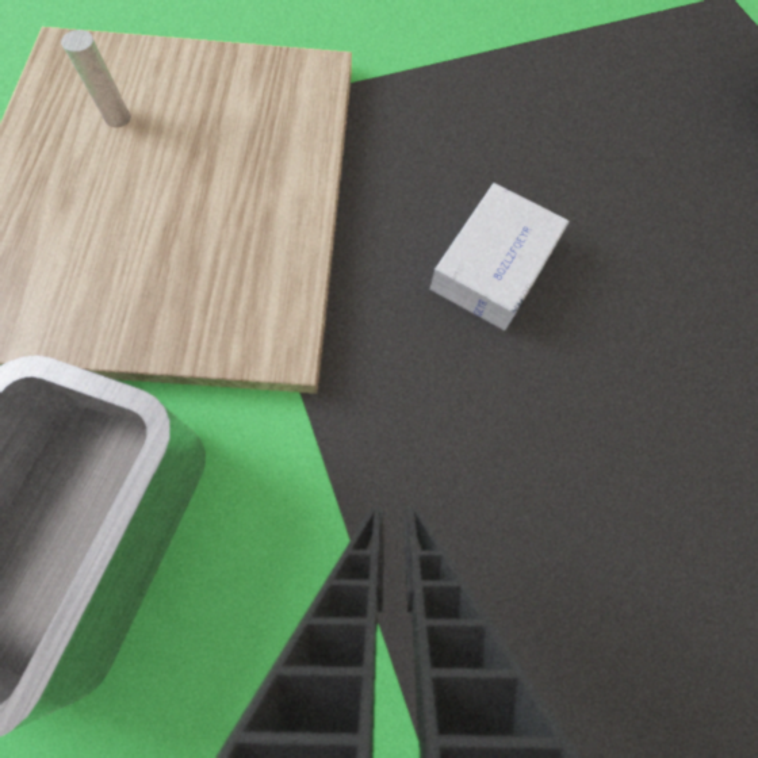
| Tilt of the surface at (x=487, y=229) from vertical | 90 degrees |
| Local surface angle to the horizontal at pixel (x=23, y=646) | 0 degrees |
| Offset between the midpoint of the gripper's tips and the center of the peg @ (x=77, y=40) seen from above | 22.8 cm |
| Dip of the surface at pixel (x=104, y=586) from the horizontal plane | 90 degrees |
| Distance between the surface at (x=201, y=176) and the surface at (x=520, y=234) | 14.7 cm |
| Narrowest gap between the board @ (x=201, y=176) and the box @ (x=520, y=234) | 4.5 cm |
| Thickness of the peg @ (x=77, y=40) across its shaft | 1.2 cm |
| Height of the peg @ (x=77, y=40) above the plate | 3.8 cm |
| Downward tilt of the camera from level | 69 degrees |
